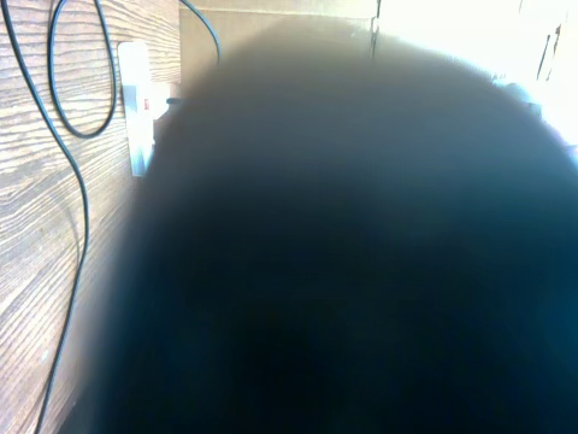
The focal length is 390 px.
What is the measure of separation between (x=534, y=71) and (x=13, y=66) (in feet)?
3.283

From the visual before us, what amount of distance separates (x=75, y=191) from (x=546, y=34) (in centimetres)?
100.0

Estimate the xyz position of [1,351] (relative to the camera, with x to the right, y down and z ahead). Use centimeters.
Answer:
(-25.8, 12.1, 33.6)

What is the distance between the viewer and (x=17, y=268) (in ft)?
1.151

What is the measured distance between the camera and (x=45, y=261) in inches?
15.59

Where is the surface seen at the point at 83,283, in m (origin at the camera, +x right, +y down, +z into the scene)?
(-0.259, 0.084, 0.481)

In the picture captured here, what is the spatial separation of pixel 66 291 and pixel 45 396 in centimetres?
11.3

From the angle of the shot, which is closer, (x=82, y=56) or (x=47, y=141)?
(x=47, y=141)

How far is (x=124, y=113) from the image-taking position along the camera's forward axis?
1.894 ft

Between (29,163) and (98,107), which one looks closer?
(29,163)

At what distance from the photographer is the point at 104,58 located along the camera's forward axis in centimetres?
50.2

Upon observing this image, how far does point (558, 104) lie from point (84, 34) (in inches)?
38.52

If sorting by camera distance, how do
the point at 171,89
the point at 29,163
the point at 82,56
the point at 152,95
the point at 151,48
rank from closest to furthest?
the point at 29,163 < the point at 82,56 < the point at 152,95 < the point at 151,48 < the point at 171,89

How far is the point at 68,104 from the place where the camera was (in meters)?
0.422

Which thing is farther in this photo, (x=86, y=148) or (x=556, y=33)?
(x=556, y=33)

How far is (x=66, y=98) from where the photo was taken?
16.48 inches

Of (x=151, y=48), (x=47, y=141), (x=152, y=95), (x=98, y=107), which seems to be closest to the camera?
(x=47, y=141)

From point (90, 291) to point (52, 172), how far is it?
0.575ft

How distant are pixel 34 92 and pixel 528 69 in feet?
3.210

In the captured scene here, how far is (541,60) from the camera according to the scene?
89.8cm

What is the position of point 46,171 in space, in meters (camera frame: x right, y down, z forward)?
(-0.250, -0.047, 0.390)

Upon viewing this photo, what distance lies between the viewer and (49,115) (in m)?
0.390

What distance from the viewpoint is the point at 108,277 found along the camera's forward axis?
1.817 ft
